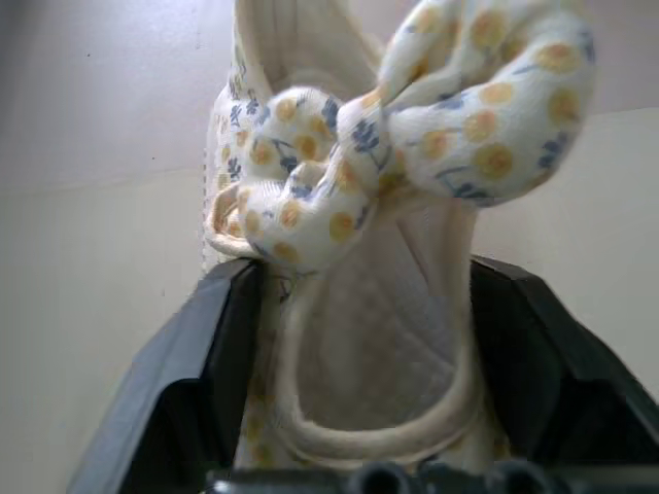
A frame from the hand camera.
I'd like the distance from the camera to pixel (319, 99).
8.0 cm
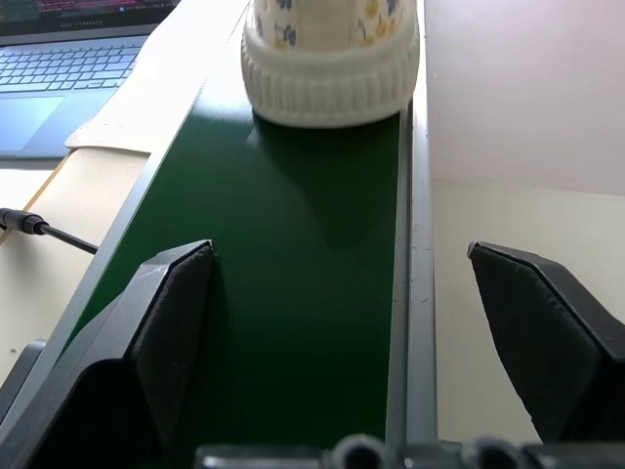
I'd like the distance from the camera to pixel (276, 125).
13.1 cm
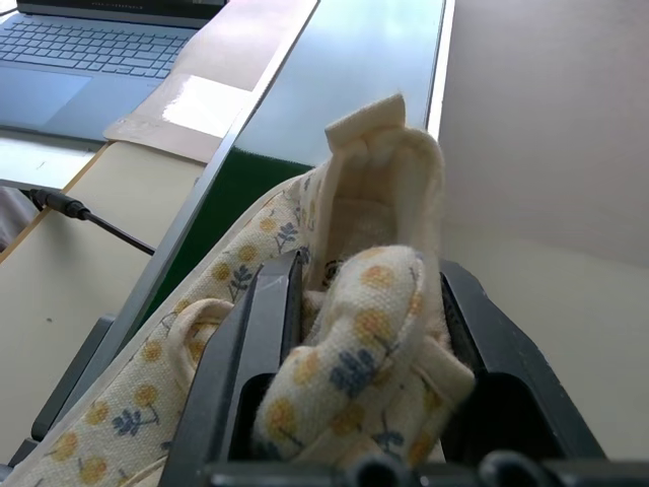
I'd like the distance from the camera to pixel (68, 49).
42.8 cm
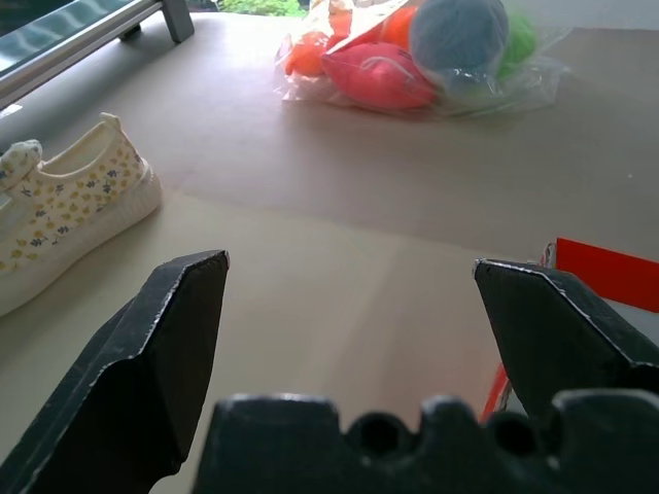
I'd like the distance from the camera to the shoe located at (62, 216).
26.8 cm
